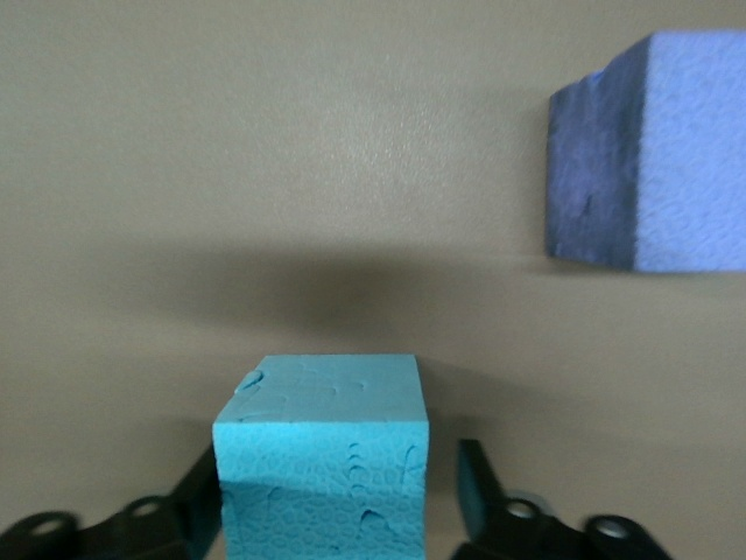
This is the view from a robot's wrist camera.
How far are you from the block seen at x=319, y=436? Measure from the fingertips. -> approx. 1.9 inches
